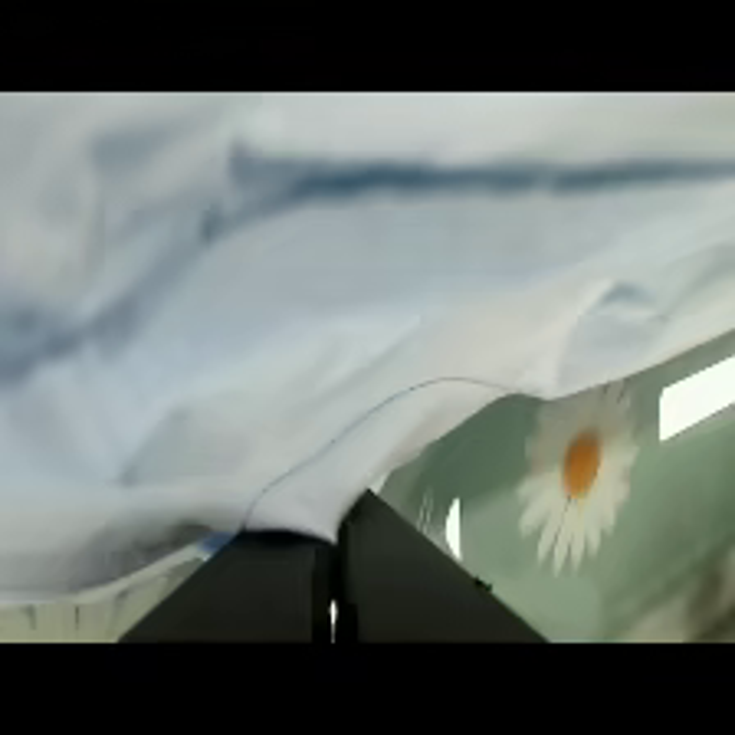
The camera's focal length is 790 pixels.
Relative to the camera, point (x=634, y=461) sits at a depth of 51.3 cm.
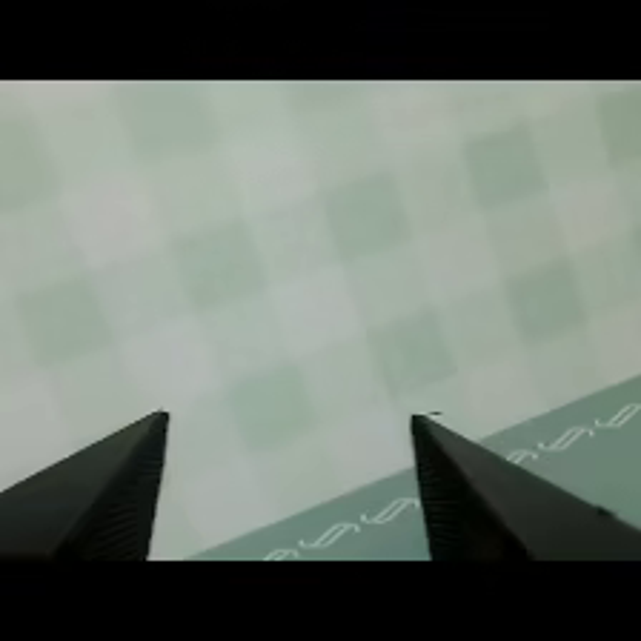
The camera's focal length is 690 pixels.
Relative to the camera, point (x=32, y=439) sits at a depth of 32.6 cm.
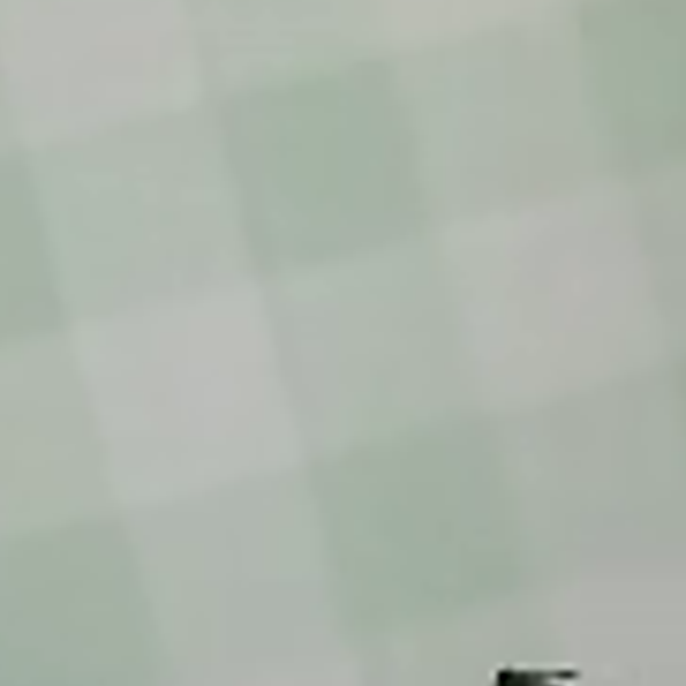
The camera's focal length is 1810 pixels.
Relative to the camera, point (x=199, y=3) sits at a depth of 37.1 cm.
